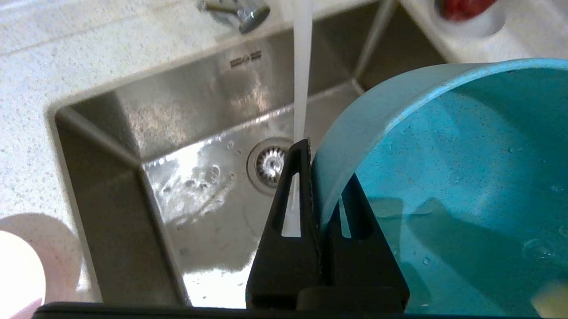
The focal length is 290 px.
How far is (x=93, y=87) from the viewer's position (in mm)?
373

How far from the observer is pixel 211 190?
52.7 centimetres

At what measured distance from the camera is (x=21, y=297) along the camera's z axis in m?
0.28

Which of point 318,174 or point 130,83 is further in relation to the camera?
point 130,83

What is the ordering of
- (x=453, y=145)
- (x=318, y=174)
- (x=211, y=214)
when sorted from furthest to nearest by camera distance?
(x=211, y=214), (x=453, y=145), (x=318, y=174)

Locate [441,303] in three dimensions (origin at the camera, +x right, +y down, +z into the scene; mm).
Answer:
(78, 70, 144)

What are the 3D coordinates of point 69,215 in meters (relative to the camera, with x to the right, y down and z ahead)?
(-0.236, 0.057, 0.313)

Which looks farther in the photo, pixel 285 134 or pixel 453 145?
pixel 285 134

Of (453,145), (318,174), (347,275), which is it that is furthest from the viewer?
(453,145)

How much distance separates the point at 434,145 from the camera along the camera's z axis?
0.490 ft

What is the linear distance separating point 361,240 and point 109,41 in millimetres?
457

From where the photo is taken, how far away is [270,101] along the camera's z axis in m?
0.53

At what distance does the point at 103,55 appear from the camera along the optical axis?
1.291 feet

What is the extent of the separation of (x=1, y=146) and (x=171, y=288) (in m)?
0.29

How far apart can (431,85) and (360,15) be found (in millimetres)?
428

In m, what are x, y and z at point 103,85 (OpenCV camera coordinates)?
(-0.236, -0.102, 0.372)

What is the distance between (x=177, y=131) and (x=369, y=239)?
1.503 feet

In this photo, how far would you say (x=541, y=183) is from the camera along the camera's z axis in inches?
5.50

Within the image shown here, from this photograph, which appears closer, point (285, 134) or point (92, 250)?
point (92, 250)

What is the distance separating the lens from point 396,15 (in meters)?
0.45

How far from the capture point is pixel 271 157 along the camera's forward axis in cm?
55.4

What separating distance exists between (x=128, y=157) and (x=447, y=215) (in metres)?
0.48

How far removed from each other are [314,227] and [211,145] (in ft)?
1.59
